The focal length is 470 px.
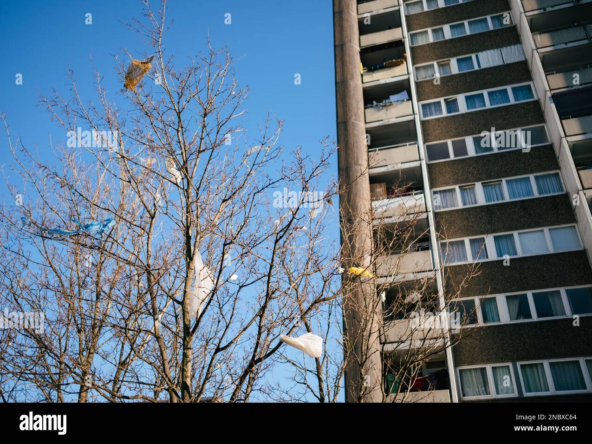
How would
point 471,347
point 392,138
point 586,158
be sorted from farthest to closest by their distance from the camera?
1. point 392,138
2. point 586,158
3. point 471,347

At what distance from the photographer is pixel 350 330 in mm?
10963

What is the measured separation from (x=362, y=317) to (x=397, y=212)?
10307 mm

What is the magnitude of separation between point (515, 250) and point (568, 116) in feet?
22.7

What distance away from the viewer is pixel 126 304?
283 inches

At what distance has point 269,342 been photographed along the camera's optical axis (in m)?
6.76

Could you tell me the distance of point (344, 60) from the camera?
23.8 m

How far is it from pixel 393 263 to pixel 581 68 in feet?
42.4

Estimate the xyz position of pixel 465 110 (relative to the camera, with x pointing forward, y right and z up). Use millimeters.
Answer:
(21497, 7765, 5102)

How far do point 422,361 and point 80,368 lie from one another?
6404 millimetres

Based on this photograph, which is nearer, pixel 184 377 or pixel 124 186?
pixel 184 377

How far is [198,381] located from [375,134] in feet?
59.0

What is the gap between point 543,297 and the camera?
53.5 feet

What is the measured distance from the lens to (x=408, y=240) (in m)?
19.2

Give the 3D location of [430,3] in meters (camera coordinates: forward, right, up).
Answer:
(25.86, 7.40, 12.03)

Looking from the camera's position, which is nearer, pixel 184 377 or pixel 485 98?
pixel 184 377

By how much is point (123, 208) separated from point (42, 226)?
3.22m

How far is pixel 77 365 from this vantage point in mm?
6662

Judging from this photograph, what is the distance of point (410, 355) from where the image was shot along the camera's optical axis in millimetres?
9420

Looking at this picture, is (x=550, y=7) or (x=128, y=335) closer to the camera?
(x=128, y=335)

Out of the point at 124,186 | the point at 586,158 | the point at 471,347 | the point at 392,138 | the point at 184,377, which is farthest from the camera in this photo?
the point at 392,138

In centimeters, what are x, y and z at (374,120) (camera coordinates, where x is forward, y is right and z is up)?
(2256, 374, 484)

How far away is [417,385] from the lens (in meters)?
15.5
